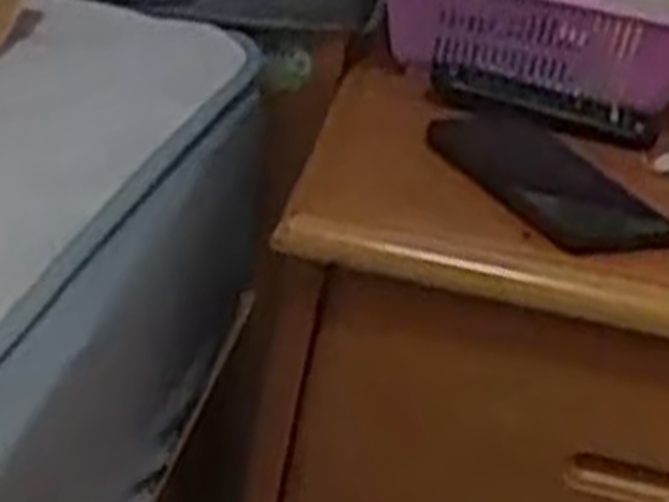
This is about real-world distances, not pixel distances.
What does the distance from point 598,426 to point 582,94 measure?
0.271 m

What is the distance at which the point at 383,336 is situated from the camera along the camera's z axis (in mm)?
770

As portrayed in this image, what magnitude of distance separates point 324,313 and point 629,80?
0.334 meters

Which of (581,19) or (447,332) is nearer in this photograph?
(447,332)

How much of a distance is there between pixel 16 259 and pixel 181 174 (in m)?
0.142

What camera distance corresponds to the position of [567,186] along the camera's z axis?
94.9cm

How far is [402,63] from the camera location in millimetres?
990

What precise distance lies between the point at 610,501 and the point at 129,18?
0.552 metres

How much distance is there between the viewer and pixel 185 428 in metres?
0.881

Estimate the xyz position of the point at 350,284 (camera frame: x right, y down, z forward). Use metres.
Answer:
(0.008, 0.020, 0.772)

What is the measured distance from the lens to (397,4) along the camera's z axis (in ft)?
3.372

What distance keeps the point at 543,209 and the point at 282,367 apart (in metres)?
0.243

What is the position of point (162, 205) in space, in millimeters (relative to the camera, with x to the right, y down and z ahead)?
(-101, -26, 771)

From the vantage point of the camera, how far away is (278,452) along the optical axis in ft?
2.685

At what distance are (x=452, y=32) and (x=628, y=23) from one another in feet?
0.424

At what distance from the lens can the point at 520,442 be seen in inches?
32.55

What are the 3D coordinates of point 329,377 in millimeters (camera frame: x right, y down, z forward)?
(-4, 75, 786)

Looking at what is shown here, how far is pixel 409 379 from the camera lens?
31.24 inches

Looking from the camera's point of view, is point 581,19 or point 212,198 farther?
point 581,19

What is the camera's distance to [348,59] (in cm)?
105.2
